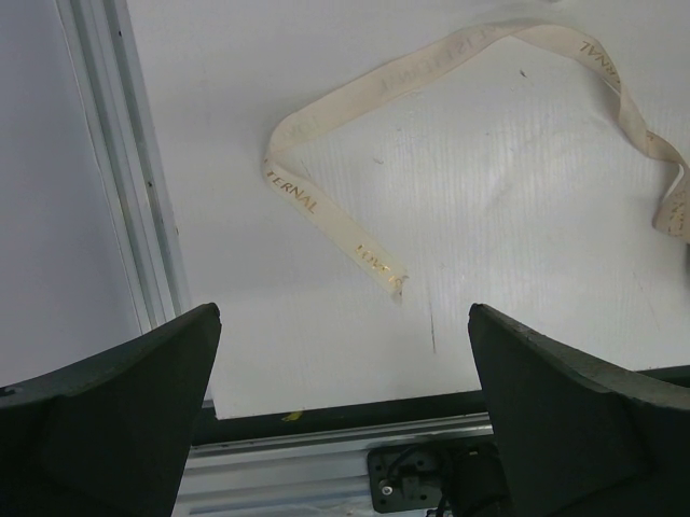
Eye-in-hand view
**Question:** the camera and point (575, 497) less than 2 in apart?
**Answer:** No

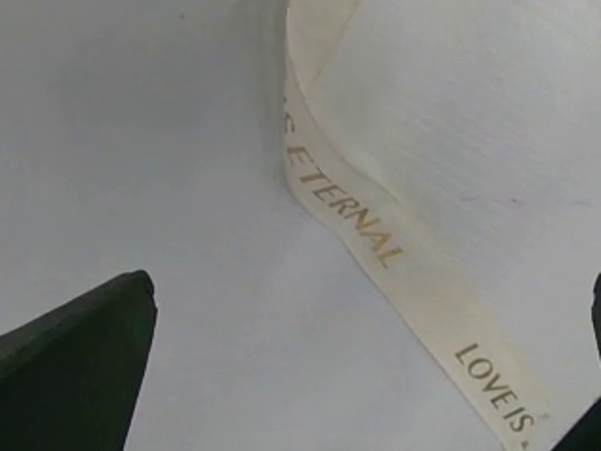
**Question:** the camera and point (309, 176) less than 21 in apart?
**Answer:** Yes

